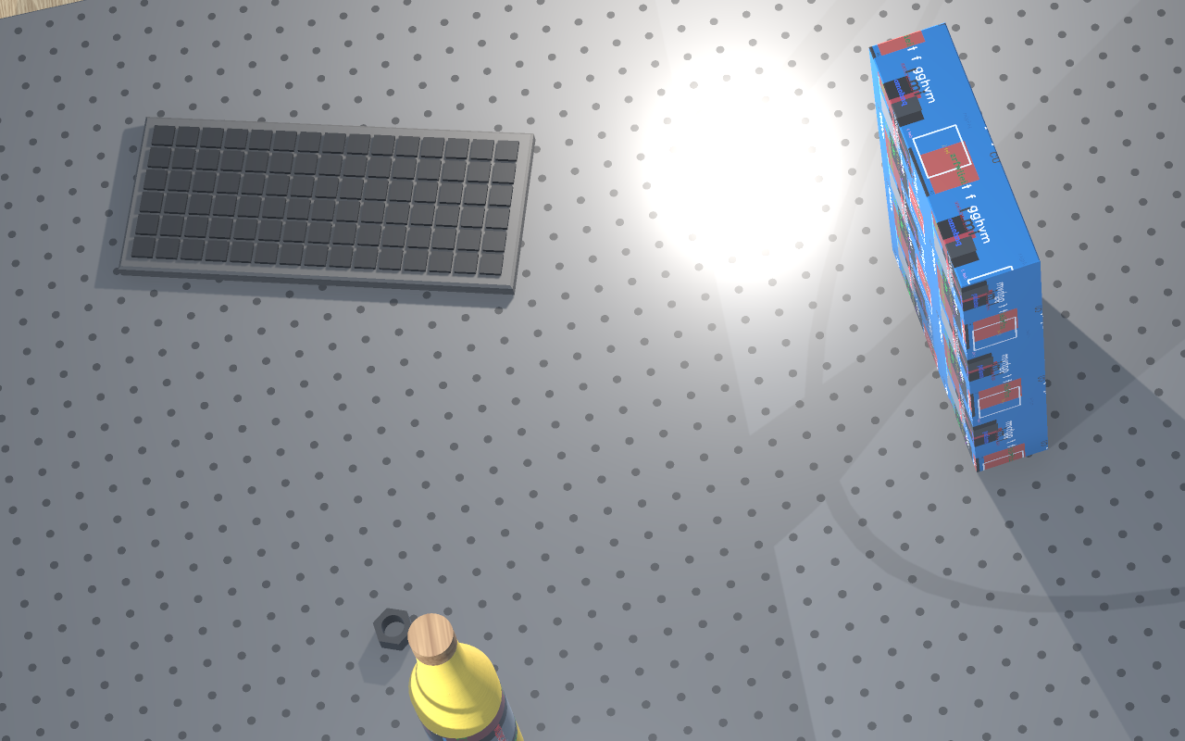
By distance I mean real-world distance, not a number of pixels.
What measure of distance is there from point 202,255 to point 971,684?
665 millimetres

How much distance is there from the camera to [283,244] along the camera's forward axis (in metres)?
2.901

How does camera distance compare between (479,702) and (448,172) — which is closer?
(479,702)

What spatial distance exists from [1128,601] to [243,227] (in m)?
0.716

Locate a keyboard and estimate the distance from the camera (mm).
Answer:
[329,205], 2911 mm

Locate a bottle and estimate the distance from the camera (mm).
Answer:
(456,687), 2568 mm

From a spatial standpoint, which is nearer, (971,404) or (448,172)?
(971,404)

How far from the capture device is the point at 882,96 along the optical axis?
2.596m

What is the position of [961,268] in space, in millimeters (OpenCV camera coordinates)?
(238, -66, 2507)

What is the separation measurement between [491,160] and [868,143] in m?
0.283

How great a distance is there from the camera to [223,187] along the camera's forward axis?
2928 mm

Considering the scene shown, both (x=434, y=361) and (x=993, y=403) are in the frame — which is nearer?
(x=993, y=403)

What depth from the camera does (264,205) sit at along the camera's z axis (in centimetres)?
291.8

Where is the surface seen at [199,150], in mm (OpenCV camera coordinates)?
(-298, -167, 2944)

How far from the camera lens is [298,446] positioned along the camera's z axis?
2848 millimetres

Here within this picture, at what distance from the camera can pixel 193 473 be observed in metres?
2.850

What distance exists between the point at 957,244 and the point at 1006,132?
0.390 metres

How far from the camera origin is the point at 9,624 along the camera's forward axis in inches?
110.89

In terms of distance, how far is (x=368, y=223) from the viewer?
290.3cm
